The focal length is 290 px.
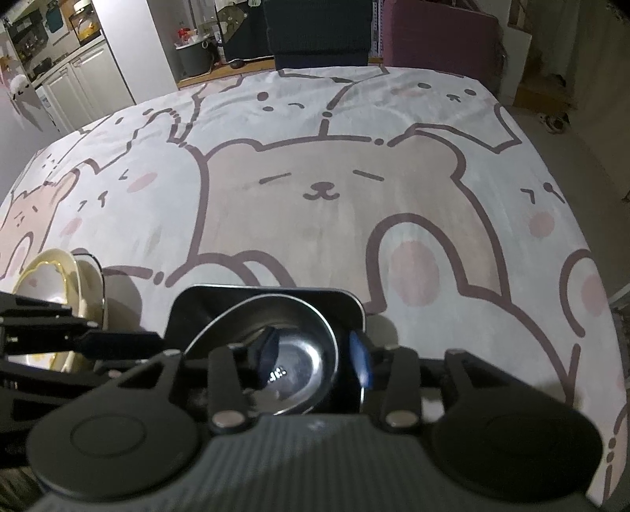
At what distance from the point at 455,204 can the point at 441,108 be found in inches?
8.25

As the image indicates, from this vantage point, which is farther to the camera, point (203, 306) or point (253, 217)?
point (253, 217)

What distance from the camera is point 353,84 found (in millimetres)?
425

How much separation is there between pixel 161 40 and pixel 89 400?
237.1 cm

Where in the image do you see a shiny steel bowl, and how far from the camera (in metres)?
(303, 354), 0.202 metres

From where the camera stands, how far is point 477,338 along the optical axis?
0.21 meters

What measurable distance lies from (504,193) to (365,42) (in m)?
0.95

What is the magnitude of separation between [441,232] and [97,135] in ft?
2.30

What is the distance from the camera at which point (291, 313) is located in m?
0.18

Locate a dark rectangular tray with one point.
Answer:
(221, 303)

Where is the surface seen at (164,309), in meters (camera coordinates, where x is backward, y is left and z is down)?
(-0.251, 0.143, 0.040)

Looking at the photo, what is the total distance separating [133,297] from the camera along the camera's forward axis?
260 mm

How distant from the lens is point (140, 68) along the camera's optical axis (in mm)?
1548

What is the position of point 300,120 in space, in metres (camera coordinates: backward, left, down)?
(-0.377, 0.021, -0.207)

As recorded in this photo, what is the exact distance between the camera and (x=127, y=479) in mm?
33

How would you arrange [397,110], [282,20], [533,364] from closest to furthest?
[533,364] → [397,110] → [282,20]

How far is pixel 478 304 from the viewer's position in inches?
8.82

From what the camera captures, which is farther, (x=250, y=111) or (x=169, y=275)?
(x=250, y=111)

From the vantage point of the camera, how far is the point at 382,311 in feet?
0.76
